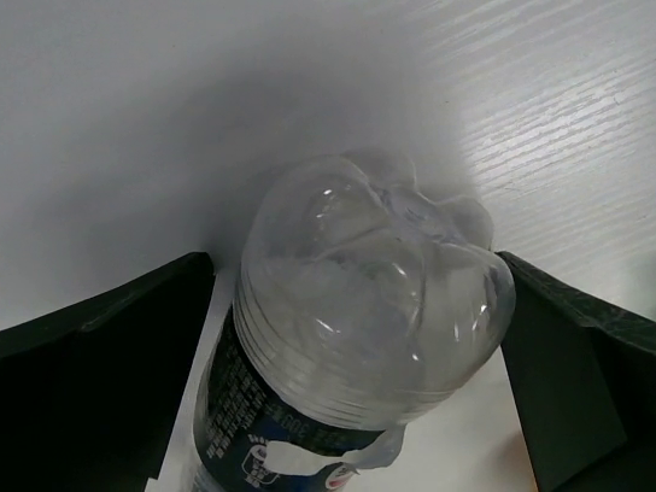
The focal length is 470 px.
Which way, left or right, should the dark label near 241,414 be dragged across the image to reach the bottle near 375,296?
right
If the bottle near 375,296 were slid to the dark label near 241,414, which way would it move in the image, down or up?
down
